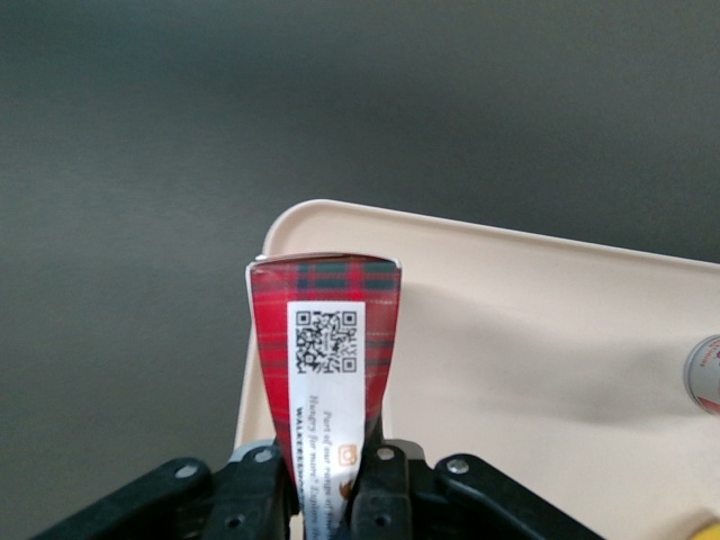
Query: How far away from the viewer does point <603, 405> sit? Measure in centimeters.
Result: 27.6 centimeters
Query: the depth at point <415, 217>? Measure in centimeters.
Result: 26.8 centimeters
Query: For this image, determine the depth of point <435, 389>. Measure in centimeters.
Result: 27.2 centimeters
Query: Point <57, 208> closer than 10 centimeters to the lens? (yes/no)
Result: no
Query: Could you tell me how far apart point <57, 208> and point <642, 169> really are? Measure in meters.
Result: 0.367 meters
